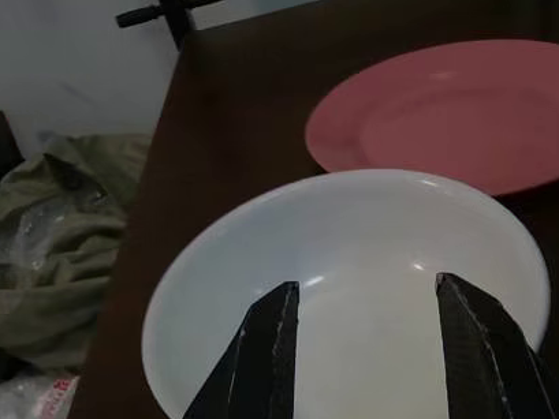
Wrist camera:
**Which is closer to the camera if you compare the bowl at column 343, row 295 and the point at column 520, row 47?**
That's the bowl at column 343, row 295.

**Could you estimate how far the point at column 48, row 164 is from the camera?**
Its depth is about 103.2 centimetres.

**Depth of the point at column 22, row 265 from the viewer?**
Roughly 92.6 centimetres.

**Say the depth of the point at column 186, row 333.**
Somewhere near 24.1 centimetres.

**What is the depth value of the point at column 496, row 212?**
23.0 centimetres from the camera.

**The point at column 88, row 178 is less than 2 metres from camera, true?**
yes

